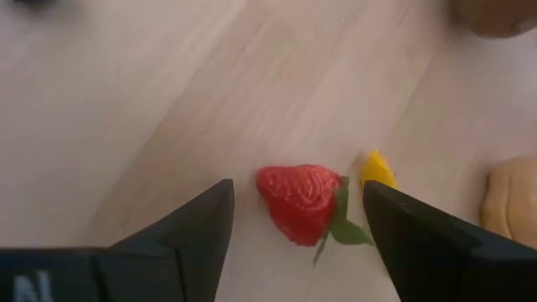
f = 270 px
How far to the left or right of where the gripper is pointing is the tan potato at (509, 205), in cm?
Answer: My estimate is 11.3 cm right.
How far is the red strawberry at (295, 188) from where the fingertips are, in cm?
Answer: It's 0.7 cm.
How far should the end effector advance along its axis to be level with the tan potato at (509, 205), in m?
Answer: 0.024 m along the approach axis.
